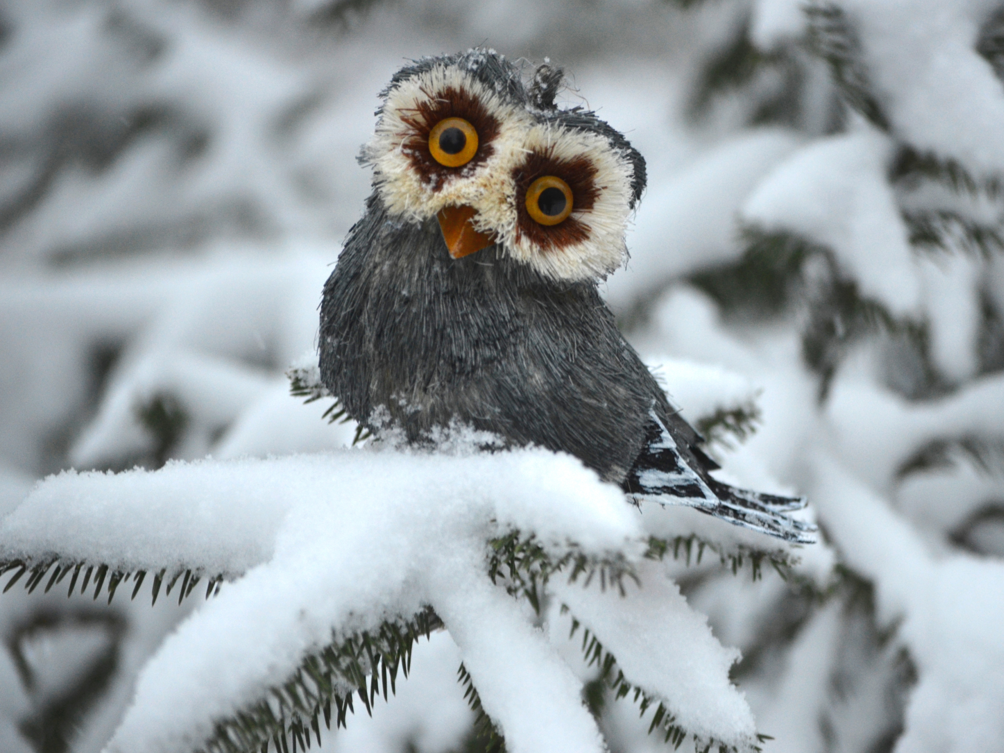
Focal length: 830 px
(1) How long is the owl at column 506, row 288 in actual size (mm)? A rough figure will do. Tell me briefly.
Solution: About 180 mm, I think.
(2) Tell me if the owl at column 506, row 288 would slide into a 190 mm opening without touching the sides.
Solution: yep
